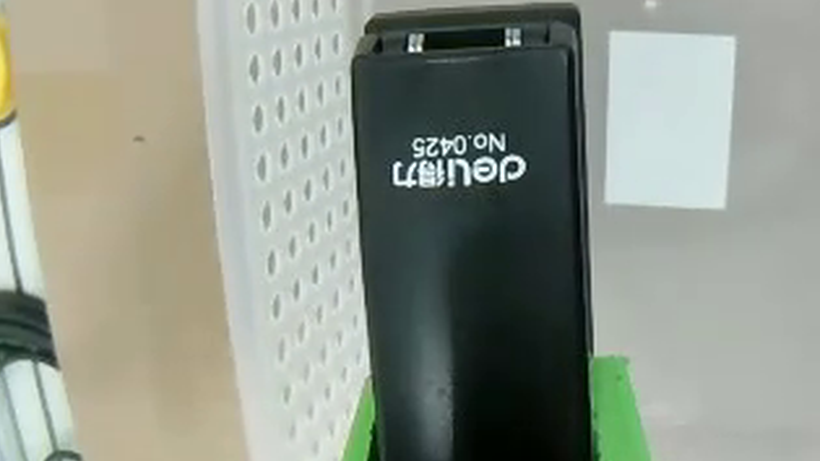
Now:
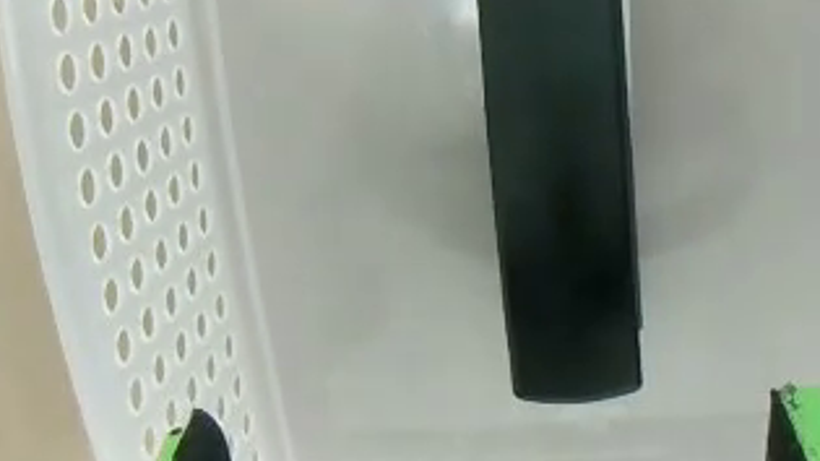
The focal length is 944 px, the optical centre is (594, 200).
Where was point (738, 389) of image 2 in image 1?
[801, 397]
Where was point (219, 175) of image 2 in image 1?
hidden
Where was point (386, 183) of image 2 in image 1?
hidden
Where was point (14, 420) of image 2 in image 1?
[135, 374]
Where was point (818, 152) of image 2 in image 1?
out of view
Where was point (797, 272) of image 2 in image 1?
out of view
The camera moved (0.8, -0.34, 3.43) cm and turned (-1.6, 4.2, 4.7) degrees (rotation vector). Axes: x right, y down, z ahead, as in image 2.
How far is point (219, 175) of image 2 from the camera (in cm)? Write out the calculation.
Match in image 1: hidden, so can't triangulate
Estimated depth ≈ 23.0 cm
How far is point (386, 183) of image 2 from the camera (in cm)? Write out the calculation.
Match in image 1: hidden, so can't triangulate
Estimated depth ≈ 23.4 cm
